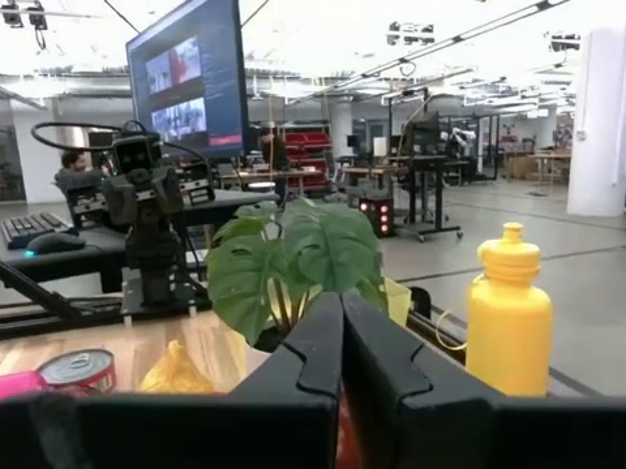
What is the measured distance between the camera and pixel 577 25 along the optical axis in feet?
20.599

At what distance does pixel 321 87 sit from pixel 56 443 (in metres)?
6.499

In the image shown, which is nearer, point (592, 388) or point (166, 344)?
point (166, 344)

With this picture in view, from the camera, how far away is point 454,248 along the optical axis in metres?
4.584

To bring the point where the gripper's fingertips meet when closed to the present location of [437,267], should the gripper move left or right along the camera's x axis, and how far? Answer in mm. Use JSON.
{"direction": "right", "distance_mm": 1123}

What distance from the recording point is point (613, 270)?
12.177ft

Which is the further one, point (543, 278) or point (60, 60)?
point (60, 60)

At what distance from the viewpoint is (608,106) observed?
17.682 feet

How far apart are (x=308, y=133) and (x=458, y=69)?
7.955 feet

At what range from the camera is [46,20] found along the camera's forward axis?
5.266 m

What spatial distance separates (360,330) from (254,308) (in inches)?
11.01

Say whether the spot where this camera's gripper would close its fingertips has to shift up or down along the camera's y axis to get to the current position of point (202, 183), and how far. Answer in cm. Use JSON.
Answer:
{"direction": "up", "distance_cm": 9.1}

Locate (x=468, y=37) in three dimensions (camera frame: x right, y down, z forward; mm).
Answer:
(2232, -2837, 6165)

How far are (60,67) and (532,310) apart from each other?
6.614 m

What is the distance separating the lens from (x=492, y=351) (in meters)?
0.397

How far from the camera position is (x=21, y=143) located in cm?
555.0

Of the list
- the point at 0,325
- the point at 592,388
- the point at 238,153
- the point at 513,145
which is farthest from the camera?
the point at 513,145

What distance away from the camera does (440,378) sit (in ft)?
0.207

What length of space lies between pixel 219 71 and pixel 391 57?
5.760 metres

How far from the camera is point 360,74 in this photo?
20.399 ft

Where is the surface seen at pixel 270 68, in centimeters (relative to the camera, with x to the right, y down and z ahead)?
(-59.6, -231.4, 590.5)

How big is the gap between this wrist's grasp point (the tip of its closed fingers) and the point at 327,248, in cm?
25.3

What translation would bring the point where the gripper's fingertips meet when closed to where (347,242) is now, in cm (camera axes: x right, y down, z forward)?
(2.2, -1.2, 25.7)

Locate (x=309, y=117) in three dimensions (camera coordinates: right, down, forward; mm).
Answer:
(-55, -1731, 6323)

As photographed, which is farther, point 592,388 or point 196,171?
point 592,388

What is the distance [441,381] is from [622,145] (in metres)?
6.771

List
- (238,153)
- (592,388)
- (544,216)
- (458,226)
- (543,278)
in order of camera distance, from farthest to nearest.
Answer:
(544,216)
(458,226)
(543,278)
(592,388)
(238,153)
